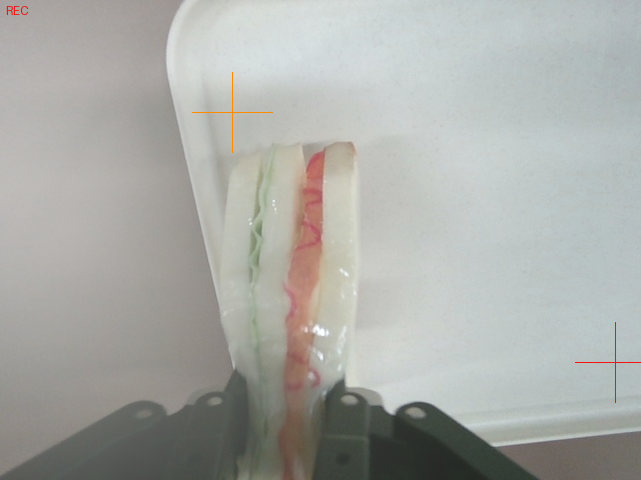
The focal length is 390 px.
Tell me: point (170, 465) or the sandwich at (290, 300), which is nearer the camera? Point (170, 465).
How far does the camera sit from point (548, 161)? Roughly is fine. 19 cm.
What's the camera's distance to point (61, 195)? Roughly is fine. 18 cm.
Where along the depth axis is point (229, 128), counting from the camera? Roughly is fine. 17 cm.
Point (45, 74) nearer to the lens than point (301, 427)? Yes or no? No.
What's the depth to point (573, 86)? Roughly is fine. 17 cm.
